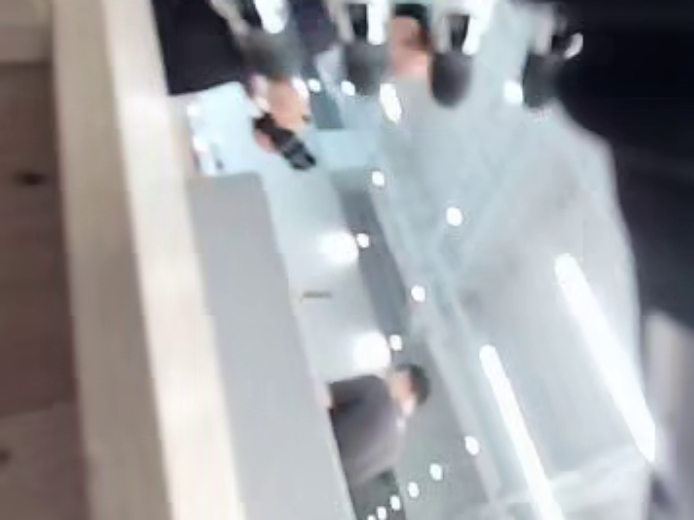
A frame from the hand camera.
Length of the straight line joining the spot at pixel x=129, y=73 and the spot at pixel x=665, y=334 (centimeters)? 21.5 centimeters.
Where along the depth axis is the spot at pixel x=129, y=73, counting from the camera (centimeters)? 23.0 centimeters.
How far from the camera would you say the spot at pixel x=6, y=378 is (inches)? 6.4 inches.
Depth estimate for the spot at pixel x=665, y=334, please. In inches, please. 2.6 inches.
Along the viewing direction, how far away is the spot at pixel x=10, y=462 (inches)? 6.0 inches.
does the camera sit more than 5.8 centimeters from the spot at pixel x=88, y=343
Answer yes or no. Yes.
